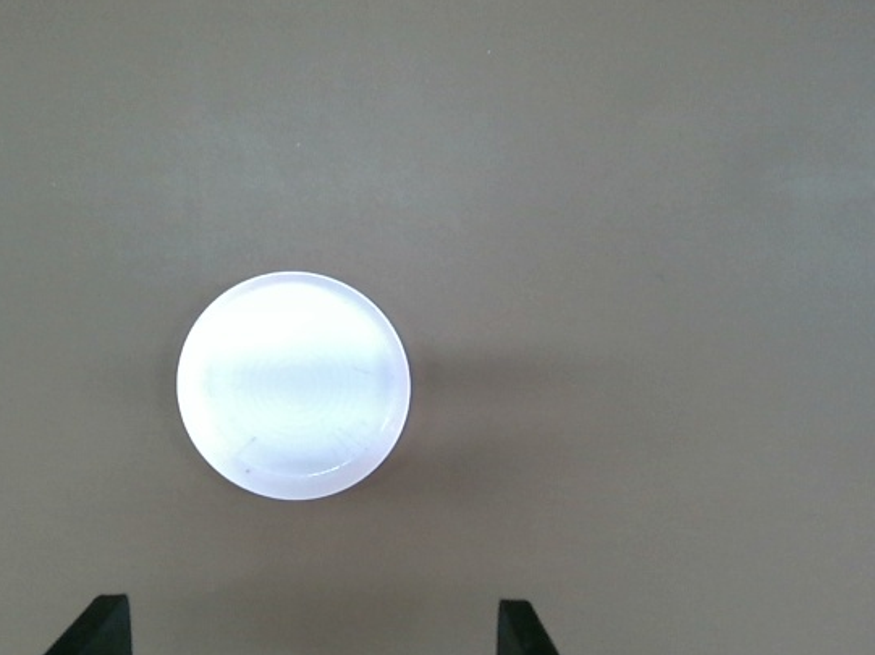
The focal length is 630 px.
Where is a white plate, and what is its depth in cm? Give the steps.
Location: (291, 385)
Endpoints: (177, 386), (411, 386)
Size in the image = 411 − 177 = 234 px
Physical size ≈ 18.7 cm
Depth = focal length × physical size / size in the image = 630 × 18.7 / 234 = 50.3 cm
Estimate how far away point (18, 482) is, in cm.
52.4
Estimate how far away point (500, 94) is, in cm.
47.6
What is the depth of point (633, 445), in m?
0.530
